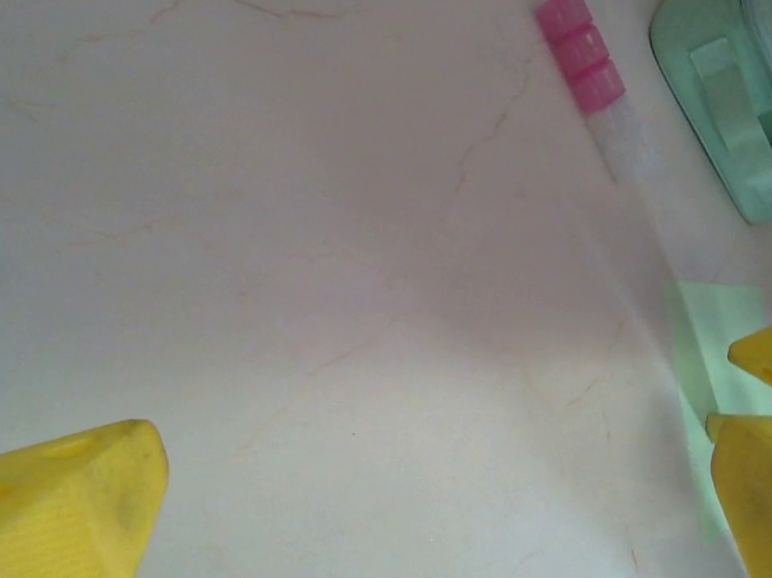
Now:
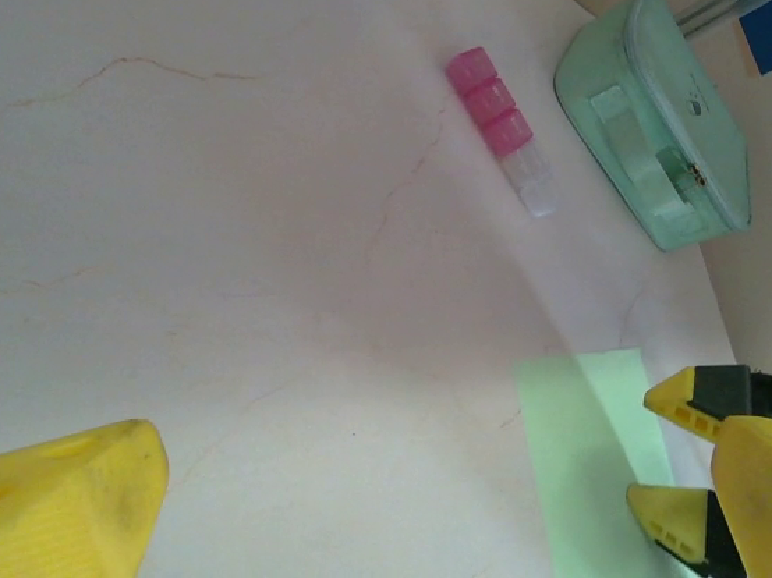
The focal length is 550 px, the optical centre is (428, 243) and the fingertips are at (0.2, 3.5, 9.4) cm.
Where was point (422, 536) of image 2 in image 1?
[480, 513]
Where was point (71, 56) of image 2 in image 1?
out of view
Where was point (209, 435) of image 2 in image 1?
[275, 401]
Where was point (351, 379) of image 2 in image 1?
[419, 349]
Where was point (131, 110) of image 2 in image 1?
[204, 49]
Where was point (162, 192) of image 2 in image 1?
[233, 141]
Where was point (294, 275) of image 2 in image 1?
[365, 235]
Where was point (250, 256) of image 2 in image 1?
[320, 214]
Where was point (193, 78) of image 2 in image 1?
[268, 15]
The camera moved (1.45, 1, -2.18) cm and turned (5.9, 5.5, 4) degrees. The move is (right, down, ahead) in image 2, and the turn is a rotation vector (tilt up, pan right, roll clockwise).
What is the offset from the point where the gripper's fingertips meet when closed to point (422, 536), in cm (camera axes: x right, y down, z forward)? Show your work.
In image 1: (480, 513)
Lens distortion: small
Without the rotation = (480, 513) rotated by (-5.9, -5.5, -4) degrees = (450, 583)
Shift in y = 583 - 536 = 47 px
Pixels from centre = 583 - 243 = 340 px
Depth = (focal length · move down - pixels from centre · move ahead) / shift = (550 · 1 - 340 · (-2.18)) / 47 = (550 - (-741.2)) / 47 = 1291.2 / 47 = 27.5 cm
Right of the camera = (x - centre x) · depth / focal length = (422 - 428) · 27.5 / 550 = -0.3 cm
Down from the camera = (y - centre y) · depth / focal length = (536 - 243) · 27.5 / 550 = 14.7 cm
From the fingertips = (right, down, depth) - fingertips = (-0.3, 14.7, 27.5) - (0.2, 3.5, 9.4) = (-0.5, 11.2, 18.1) cm
Would closing now pinch that exact spot? no
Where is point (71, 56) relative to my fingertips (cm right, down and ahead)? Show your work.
In image 1: out of view, so can't triangulate
Estimated depth ≈ 23.3 cm
Right of the camera ≈ -15.3 cm
Down from the camera ≈ -8.0 cm
From the fingertips = (right, down, depth) - fingertips = (-15.3, -8.0, 23.3) - (0.2, 3.5, 9.4) = (-15.5, -11.5, 13.9) cm
Would closing now pinch that exact spot? no
